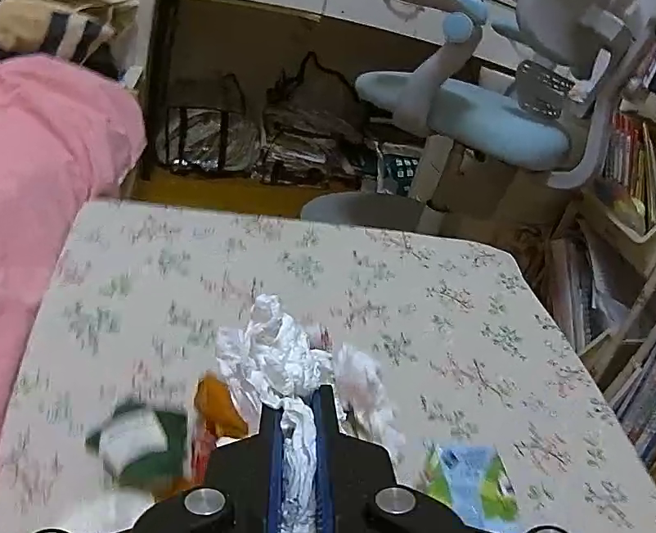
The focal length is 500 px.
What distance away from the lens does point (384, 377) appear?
1.289ft

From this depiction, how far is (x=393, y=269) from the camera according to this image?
0.528m

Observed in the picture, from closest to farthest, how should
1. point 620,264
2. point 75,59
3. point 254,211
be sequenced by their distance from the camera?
point 75,59, point 620,264, point 254,211

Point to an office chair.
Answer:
(507, 102)

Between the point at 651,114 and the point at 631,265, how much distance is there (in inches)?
13.05

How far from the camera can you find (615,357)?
0.950 metres

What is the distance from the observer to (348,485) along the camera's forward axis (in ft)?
0.284

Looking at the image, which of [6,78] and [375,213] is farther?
[375,213]

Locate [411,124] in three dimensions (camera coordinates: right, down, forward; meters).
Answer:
(0.139, -0.231, 0.798)

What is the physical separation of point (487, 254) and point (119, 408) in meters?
0.472

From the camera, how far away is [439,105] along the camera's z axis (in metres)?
0.790

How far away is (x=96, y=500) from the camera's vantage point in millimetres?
237

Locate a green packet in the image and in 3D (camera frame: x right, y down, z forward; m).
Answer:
(138, 440), at (-0.104, 0.096, 0.253)

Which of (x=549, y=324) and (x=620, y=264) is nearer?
(x=549, y=324)

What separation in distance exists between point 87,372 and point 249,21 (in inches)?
61.81

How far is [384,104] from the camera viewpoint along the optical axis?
0.838 m

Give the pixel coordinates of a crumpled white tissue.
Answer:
(270,348)

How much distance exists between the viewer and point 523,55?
1.335m

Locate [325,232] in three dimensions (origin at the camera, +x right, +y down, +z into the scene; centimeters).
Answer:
(-0.2, -3.8, 55.5)

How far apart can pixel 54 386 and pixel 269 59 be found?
159.1 centimetres

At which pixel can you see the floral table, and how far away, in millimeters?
[460,317], 491 millimeters
